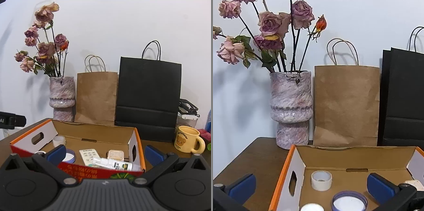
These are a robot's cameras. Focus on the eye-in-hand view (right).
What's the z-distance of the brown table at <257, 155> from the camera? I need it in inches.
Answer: 19.7 in
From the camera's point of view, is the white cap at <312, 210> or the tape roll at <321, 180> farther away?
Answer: The tape roll
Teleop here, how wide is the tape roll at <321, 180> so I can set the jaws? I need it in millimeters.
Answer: 44 mm
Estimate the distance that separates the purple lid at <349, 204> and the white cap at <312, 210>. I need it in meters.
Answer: 0.076 m
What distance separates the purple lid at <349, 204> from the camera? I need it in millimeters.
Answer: 305 mm
